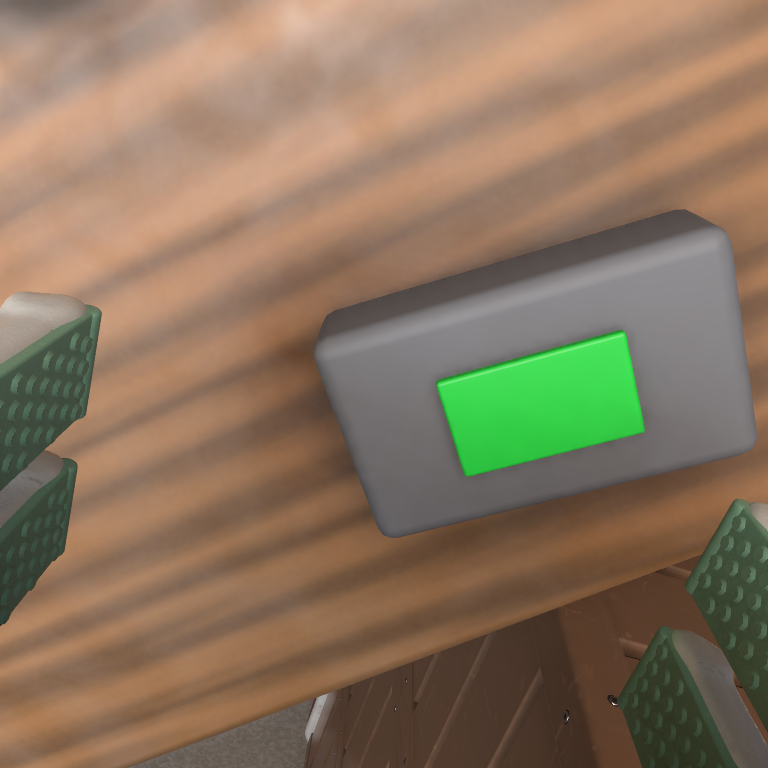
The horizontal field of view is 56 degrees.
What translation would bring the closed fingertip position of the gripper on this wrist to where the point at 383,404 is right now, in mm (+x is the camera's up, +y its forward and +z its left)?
(21, 44, 1)

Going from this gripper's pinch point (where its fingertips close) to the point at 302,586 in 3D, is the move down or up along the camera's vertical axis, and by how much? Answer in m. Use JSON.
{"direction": "down", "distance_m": 0.041}

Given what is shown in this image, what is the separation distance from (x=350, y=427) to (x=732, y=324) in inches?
3.65

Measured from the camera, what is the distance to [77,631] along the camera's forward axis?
250 millimetres

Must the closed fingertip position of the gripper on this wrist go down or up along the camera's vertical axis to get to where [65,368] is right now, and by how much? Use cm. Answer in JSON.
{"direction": "up", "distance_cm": 2.8}

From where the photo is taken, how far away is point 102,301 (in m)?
0.202

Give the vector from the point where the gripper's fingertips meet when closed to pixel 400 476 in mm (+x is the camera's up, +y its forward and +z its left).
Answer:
(2, 52, -4)

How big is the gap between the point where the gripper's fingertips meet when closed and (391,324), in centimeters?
5.5

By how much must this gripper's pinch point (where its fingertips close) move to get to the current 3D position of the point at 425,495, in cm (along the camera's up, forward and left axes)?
(-0.3, 5.4, -1.0)

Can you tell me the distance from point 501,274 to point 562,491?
5.7cm

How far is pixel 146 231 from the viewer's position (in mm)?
194

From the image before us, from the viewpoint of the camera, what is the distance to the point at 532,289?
16.6 cm

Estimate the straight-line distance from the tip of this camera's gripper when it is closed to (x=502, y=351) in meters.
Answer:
0.057

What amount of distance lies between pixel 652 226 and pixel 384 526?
3.97 inches

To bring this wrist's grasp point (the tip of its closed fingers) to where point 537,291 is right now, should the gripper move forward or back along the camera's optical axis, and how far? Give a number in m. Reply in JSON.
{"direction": "forward", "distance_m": 0.032}

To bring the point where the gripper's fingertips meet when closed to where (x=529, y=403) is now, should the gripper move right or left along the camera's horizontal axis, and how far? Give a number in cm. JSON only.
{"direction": "right", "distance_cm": 3.4}

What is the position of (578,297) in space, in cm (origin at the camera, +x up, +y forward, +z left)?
(2.0, 16.6, -4.4)

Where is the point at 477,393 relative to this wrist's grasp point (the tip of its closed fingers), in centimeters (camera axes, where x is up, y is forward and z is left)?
(2.3, 3.9, -2.2)

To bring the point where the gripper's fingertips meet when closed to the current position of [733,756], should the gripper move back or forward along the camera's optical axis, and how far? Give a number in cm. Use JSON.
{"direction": "back", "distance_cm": 2.0}

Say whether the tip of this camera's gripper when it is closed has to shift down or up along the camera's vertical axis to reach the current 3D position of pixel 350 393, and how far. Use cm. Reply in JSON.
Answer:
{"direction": "up", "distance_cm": 2.3}
